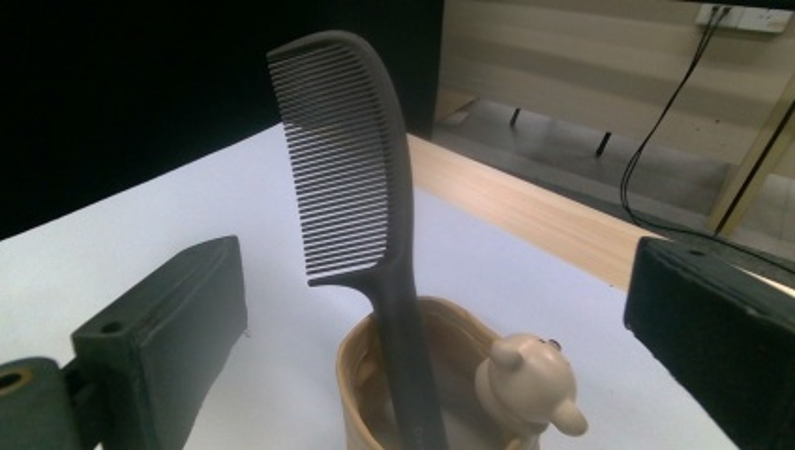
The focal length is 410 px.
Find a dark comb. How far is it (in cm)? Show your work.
Pixel: (347, 177)
Endpoints: (304, 254), (413, 235)
Apparent span = √((413 − 304)² + (254 − 235)²) = 111 px
Physical span ≈ 4.7 cm
Distance from the camera = focal length × physical span ÷ apparent span = 410 × 4.7 ÷ 111 = 17.4 cm
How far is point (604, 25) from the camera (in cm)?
116.4
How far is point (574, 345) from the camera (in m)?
0.239
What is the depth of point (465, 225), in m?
0.328
